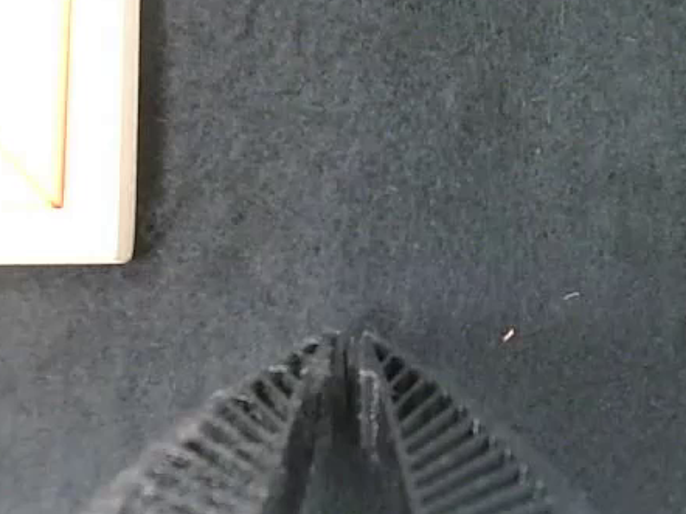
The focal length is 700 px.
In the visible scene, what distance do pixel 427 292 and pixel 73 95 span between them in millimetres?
79

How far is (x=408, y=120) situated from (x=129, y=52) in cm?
5.7

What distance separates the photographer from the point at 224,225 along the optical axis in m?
0.142

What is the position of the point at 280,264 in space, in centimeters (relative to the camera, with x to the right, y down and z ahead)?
(-1.2, 0.2, 14.1)

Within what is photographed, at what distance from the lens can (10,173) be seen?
14.2cm

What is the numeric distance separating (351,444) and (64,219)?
7.0 cm

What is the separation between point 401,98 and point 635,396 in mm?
73

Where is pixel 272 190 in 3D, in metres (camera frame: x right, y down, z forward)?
(-0.014, -0.013, 0.142)

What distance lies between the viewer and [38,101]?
0.468 ft

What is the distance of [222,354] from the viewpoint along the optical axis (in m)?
0.141

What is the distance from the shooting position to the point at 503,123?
0.137m

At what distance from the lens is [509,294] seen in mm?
135

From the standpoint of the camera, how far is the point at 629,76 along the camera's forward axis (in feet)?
0.443

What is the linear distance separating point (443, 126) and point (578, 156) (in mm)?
27

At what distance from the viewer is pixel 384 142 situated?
0.140m

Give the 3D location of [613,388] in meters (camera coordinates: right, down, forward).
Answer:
(0.051, 0.025, 0.132)

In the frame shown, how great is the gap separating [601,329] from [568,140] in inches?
1.47

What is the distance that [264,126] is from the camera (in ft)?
0.468
